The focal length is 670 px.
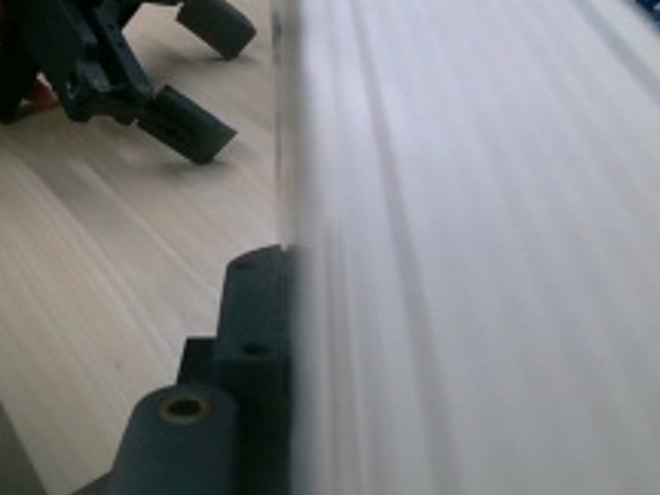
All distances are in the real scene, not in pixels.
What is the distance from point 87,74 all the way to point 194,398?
22.7 centimetres

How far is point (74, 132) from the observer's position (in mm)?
341

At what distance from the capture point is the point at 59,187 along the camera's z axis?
1.016 feet

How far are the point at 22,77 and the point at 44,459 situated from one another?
0.210 metres

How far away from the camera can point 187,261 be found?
26.9 cm

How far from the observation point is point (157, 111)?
11.27 inches

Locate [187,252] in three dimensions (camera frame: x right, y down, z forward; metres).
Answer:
(-0.060, 0.002, 0.273)

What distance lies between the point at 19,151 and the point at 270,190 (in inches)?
5.58

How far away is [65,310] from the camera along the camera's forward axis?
0.836 ft

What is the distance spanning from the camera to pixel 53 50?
277mm

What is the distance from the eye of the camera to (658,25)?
0.327 m

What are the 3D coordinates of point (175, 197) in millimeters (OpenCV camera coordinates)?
(-71, -23, 298)

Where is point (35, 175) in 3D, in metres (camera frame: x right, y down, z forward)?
(-0.147, -0.036, 0.319)

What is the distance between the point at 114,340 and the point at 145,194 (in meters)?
0.085

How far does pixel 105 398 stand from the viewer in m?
0.224

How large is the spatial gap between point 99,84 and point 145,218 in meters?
0.060

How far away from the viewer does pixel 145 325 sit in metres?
0.246
